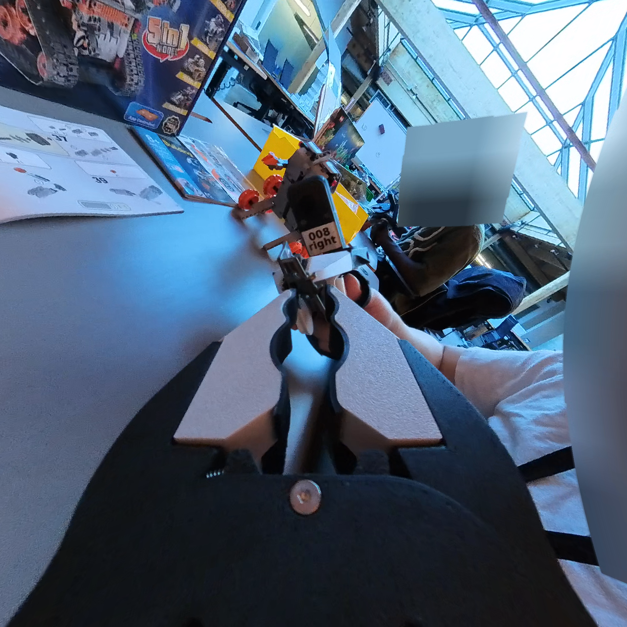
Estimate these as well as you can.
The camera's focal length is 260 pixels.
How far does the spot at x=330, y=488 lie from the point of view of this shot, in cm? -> 5.1 centimeters
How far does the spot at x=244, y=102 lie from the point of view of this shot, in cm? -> 434.1 centimeters
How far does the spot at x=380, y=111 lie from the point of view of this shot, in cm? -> 337.9 centimeters
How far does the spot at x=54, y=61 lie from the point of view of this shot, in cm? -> 25.2 centimeters
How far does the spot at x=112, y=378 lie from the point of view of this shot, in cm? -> 16.3 centimeters
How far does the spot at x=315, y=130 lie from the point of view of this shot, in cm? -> 119.5 centimeters
